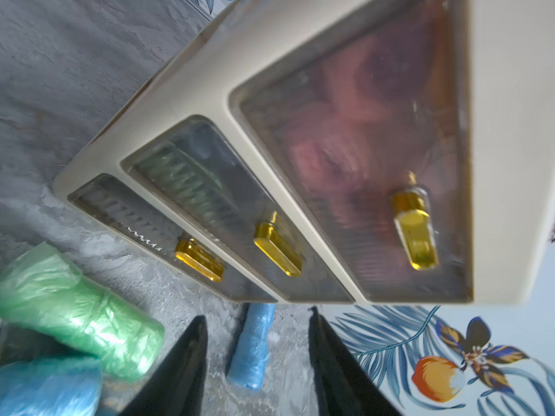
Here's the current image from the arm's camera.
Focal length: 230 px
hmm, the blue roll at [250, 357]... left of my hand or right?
Going by the photo, left.

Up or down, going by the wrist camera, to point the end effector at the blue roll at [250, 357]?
Go down to aim at the blue roll at [250, 357].

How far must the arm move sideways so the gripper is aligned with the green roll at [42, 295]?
My estimate is 4.6 in left.

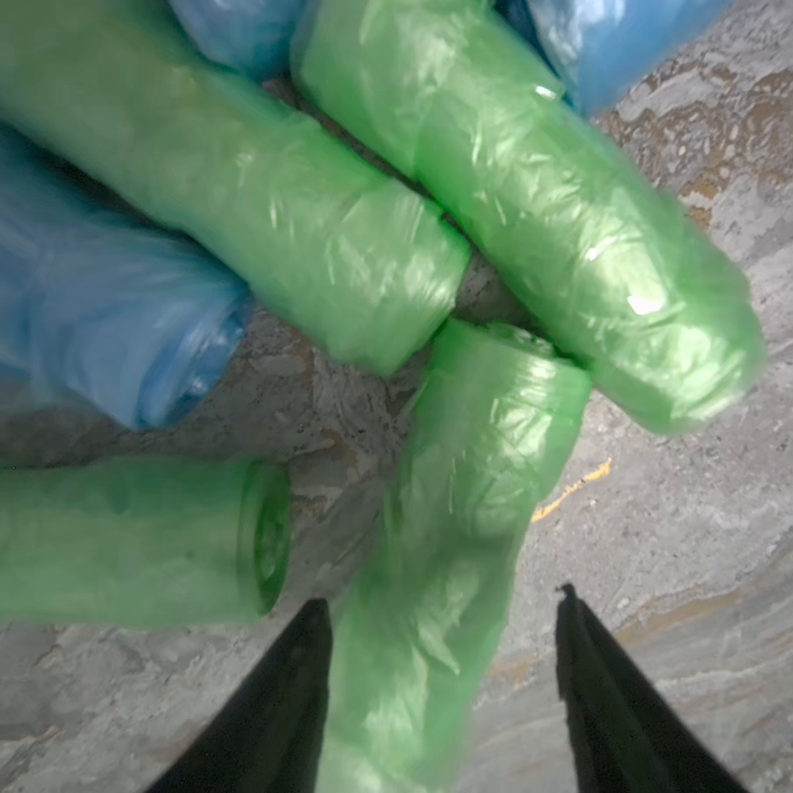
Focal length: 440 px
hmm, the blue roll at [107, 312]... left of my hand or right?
Going by the photo, left.

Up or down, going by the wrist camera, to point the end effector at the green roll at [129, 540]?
Go up to aim at the green roll at [129, 540].

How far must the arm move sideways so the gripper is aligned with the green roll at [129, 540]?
My estimate is 2.8 in left.

